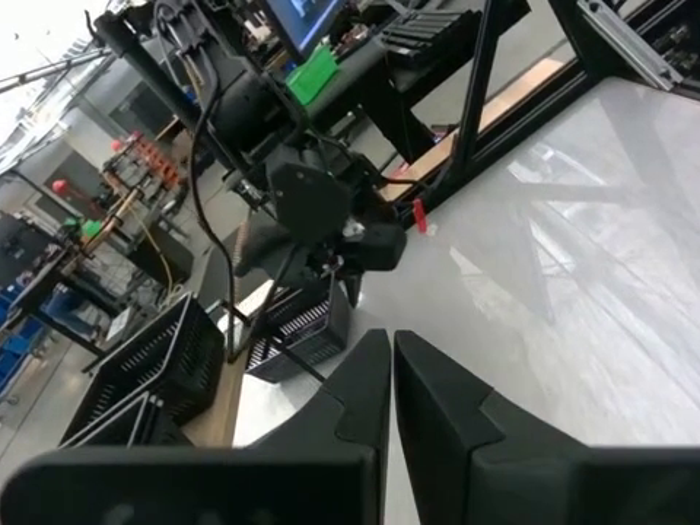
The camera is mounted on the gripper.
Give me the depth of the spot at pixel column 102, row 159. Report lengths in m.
4.603 meters
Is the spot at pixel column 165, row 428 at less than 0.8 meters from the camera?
yes
